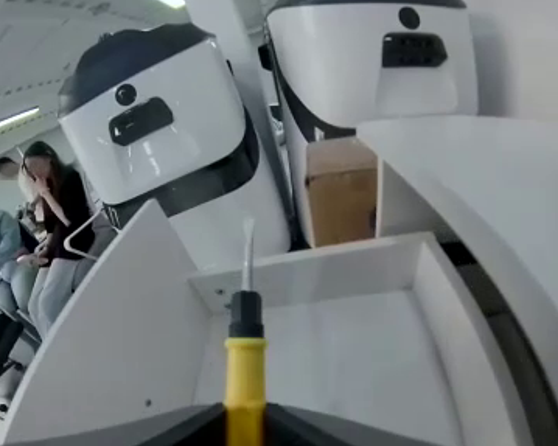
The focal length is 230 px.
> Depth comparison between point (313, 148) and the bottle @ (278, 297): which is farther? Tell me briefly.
I don't see a bottle.
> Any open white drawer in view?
yes
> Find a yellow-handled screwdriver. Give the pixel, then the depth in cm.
(243, 404), 8.1 centimeters
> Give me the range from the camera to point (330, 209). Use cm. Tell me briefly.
Somewhere near 37.5 centimeters.
